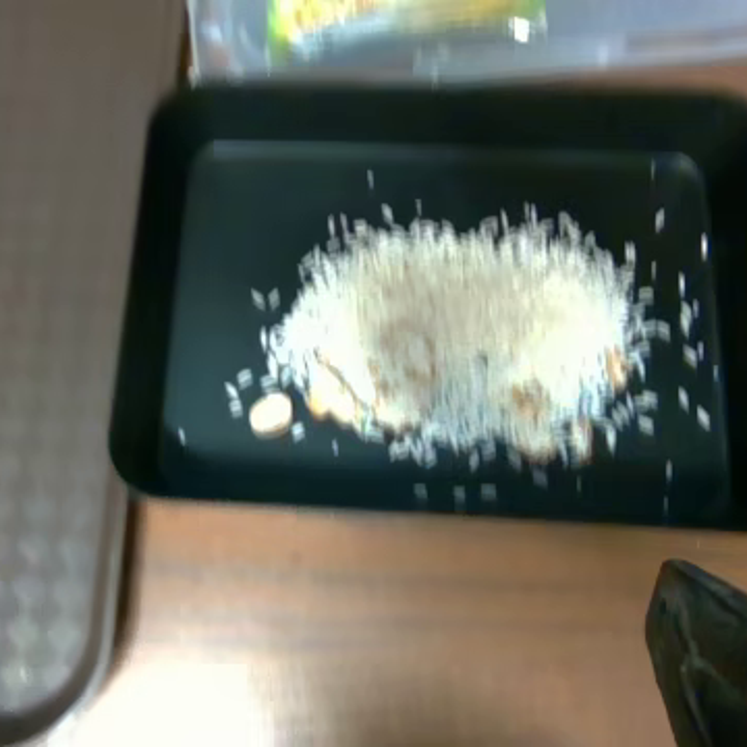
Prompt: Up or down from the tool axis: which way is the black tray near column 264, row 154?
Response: Go up.

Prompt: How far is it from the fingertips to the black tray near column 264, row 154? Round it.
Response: 27 cm away.

